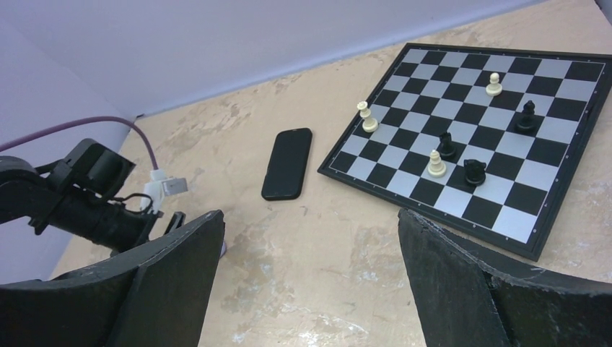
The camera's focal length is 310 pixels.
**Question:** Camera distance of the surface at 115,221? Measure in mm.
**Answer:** ~427 mm

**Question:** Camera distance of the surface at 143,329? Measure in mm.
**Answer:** ~80 mm

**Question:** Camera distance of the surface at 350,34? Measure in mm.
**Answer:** ~678 mm

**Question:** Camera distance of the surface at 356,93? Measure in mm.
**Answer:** ~611 mm

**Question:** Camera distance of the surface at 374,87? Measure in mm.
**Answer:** ~598 mm

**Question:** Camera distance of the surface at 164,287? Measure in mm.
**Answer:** ~91 mm

